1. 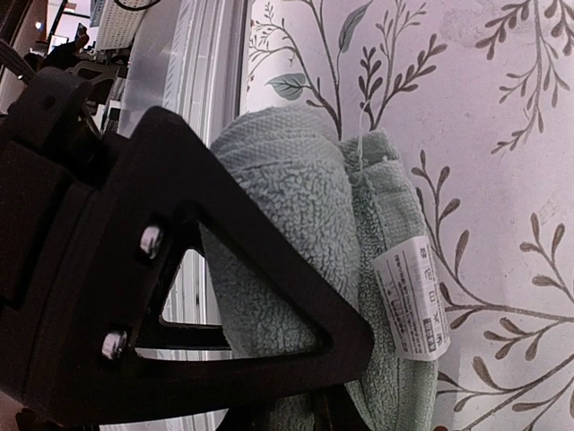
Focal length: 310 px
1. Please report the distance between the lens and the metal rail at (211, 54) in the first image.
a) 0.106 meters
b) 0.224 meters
b
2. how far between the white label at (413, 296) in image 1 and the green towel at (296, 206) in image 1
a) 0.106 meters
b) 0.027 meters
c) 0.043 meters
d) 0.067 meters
c
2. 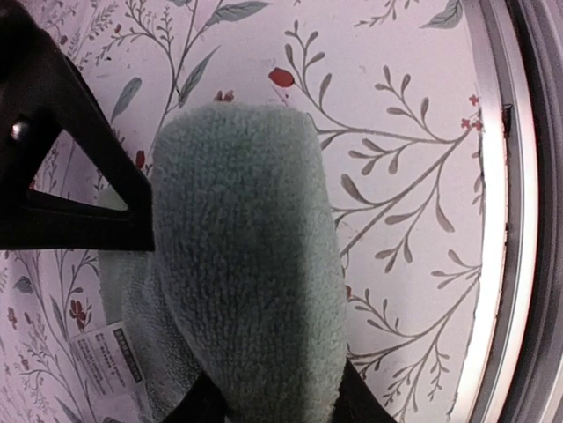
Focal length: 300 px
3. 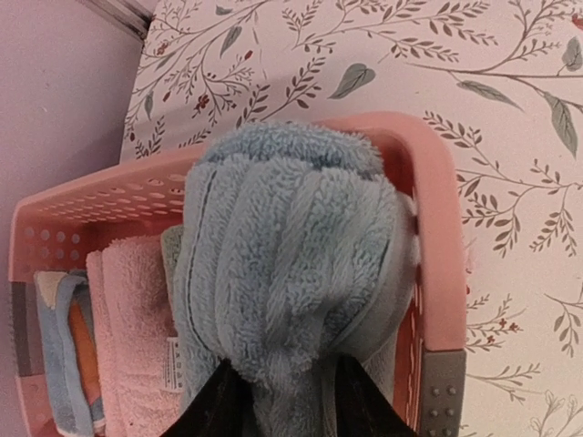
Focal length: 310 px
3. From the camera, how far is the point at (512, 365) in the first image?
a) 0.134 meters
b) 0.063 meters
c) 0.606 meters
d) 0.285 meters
b
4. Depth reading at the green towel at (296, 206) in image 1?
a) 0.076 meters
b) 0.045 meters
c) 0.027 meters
a
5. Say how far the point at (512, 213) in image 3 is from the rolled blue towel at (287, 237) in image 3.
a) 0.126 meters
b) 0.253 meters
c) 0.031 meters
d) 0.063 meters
a
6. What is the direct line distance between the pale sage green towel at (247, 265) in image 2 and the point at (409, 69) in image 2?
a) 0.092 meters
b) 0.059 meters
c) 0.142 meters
a
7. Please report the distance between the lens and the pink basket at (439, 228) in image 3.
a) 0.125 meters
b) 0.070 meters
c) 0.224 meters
b
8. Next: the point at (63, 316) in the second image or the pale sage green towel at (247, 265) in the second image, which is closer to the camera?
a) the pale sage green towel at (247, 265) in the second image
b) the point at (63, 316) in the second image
a
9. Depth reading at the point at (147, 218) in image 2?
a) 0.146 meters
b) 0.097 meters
b
